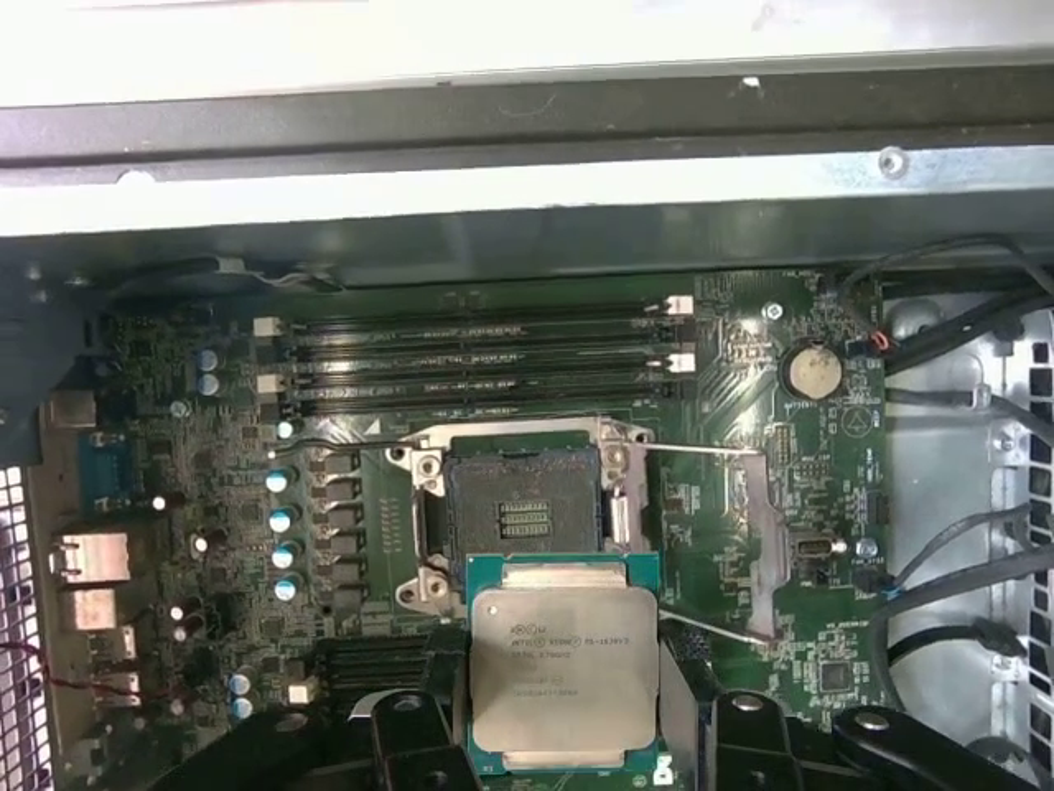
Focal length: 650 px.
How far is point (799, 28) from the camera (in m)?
0.266
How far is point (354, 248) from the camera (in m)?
0.198
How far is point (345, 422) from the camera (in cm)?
25.1
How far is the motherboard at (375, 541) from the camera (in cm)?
23.9
